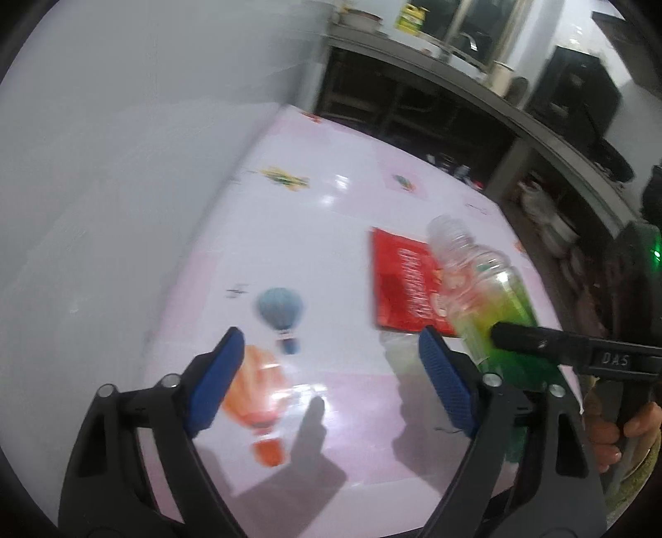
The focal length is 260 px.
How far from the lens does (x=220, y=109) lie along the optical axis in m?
0.234

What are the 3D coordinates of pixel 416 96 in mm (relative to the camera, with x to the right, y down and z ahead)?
(461, -931, 1141)

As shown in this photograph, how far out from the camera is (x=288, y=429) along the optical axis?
0.499 ft

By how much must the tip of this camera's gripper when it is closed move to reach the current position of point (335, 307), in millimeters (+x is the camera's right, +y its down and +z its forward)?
(2, 5, 101)

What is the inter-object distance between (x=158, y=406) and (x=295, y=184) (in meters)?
0.319

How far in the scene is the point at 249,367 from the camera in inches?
6.80

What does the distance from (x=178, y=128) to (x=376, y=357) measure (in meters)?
0.266

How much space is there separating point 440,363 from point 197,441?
16.3 centimetres

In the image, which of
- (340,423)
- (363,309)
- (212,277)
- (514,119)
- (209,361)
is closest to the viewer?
(209,361)

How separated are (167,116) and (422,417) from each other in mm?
325

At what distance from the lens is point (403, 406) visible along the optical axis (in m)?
0.186

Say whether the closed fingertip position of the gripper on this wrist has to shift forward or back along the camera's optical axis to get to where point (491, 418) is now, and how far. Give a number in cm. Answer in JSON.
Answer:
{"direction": "back", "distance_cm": 7.9}

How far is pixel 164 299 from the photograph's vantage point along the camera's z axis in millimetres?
201

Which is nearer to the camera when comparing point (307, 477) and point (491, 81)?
point (307, 477)

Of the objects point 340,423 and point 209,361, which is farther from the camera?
point 340,423

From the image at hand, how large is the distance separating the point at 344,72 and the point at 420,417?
5.247 ft

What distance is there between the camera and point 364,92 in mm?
1261

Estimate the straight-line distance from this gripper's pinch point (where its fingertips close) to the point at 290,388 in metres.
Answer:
0.079

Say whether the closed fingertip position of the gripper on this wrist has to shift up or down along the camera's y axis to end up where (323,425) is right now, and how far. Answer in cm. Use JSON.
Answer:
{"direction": "down", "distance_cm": 8.5}

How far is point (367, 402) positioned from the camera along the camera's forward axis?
0.181m

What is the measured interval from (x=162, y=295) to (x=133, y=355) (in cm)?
7.0

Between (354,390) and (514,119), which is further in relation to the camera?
(514,119)

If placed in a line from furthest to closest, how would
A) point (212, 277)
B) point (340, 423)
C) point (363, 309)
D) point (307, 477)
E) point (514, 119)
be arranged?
point (514, 119) → point (363, 309) → point (212, 277) → point (340, 423) → point (307, 477)

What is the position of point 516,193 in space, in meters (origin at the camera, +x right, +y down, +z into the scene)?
(0.867, -0.332, 0.939)

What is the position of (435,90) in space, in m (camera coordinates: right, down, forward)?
(0.499, -0.847, 0.962)

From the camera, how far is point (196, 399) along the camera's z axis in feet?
0.209

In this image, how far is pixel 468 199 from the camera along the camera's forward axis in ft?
1.645
